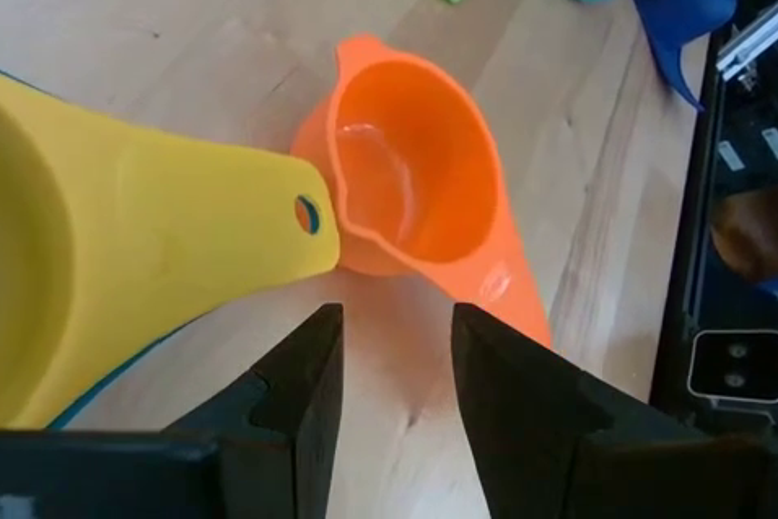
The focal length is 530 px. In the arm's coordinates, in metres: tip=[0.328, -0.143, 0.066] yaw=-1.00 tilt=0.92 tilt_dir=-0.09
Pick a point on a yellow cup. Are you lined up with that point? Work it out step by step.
Yellow cup: at (134, 225)
Where the gripper would land if it went straight down: (241, 351)
Offset right in the image ≈ -0.052 m
Offset up in the image ≈ 0.014 m
Image right, in the arm's axes = (cos(yaw), sin(yaw)) = (cos(-1.00), sin(-1.00)) = (0.540, -0.841)
Image up, in the arm's axes = (-sin(yaw), cos(yaw)) = (0.841, 0.540)
Move = offset right × image right + offset up × image up = -0.052 × (0.540, -0.841) + 0.014 × (0.841, 0.540) = (-0.016, 0.051) m
Target = tip + move = (0.328, -0.143) + (-0.016, 0.051) = (0.312, -0.092) m
Length of the move = √((-0.016)² + 0.051²) = 0.053 m
Lined up (within 0.02 m)? 0.053 ≥ 0.02, so no
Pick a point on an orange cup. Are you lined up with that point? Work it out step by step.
Orange cup: at (394, 139)
Where the gripper would land if it went straight down: (241, 351)
Offset right in the image ≈ 0.049 m
Offset up in the image ≈ 0.082 m
Image right, in the arm's axes = (cos(yaw), sin(yaw)) = (cos(-1.00), sin(-1.00)) = (0.540, -0.841)
Image up, in the arm's axes = (-sin(yaw), cos(yaw)) = (0.841, 0.540)
Move = offset right × image right + offset up × image up = 0.049 × (0.540, -0.841) + 0.082 × (0.841, 0.540) = (0.095, 0.003) m
Target = tip + move = (0.328, -0.143) + (0.095, 0.003) = (0.423, -0.140) m
Length of the move = √(0.095² + 0.003²) = 0.095 m
Lined up (within 0.02 m)? 0.095 ≥ 0.02, so no
